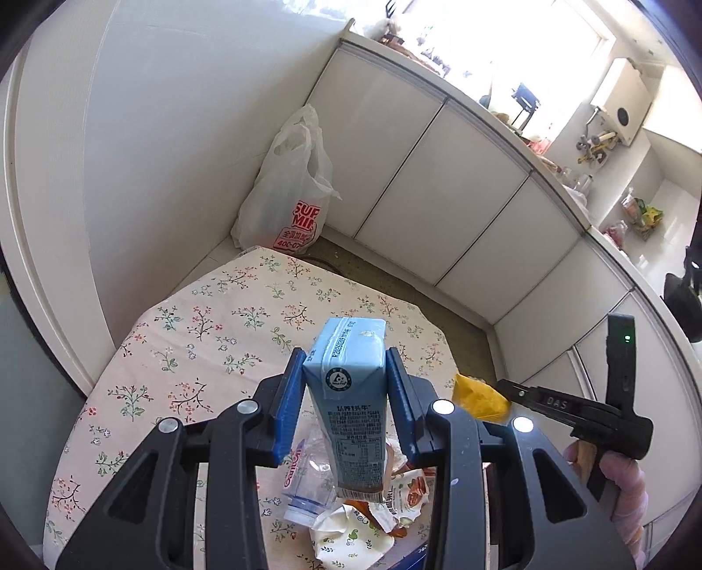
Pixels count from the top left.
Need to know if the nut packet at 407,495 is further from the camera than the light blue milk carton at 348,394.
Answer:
Yes
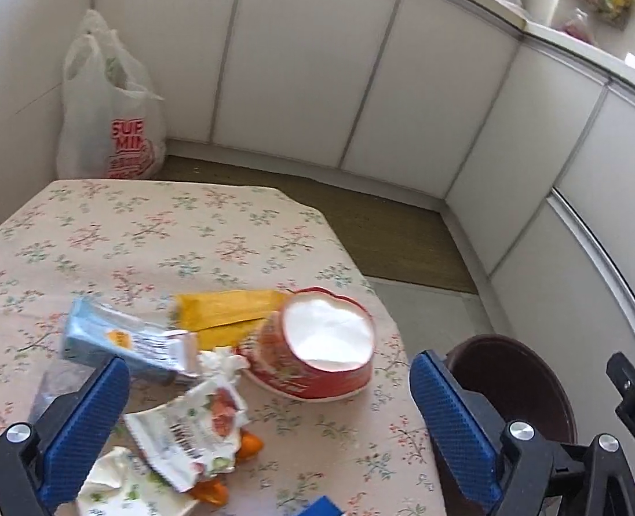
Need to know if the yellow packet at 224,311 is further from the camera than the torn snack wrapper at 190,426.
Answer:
Yes
